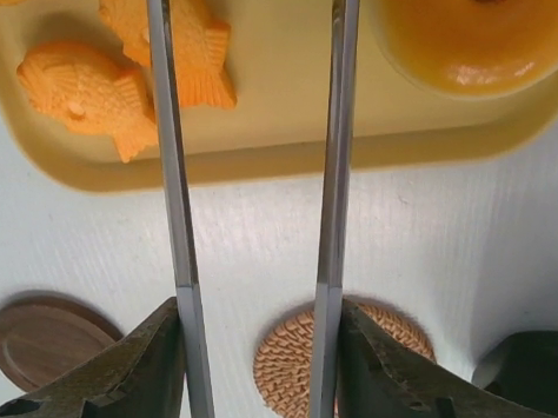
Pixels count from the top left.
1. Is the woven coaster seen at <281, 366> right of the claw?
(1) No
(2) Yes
2
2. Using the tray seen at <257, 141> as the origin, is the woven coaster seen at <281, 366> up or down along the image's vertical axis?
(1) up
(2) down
2
